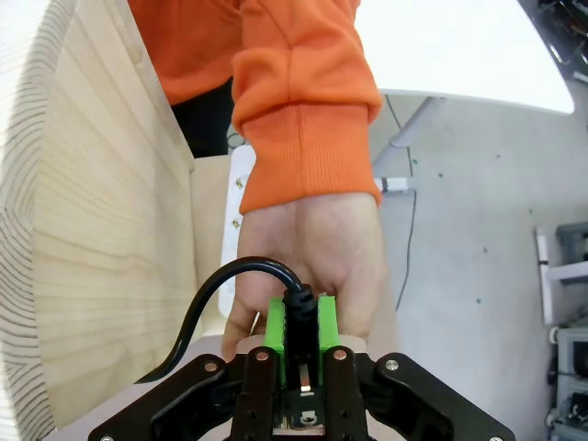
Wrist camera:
how much farther is point (x=547, y=394) compared to point (x=17, y=121)
Use feet. No need to be exact.
Point (x=547, y=394) is 4ft farther back.
Check which of point (x=282, y=144) and point (x=491, y=271) is farther from the camera.
I think point (x=491, y=271).
Please tell me whether point (x=437, y=368) or point (x=289, y=175) is farther from the camera.
I'd go with point (x=437, y=368).
If I'm looking through this camera, how far away is point (x=559, y=254) in feet? No need to be exact.
I'd estimate 5ft.
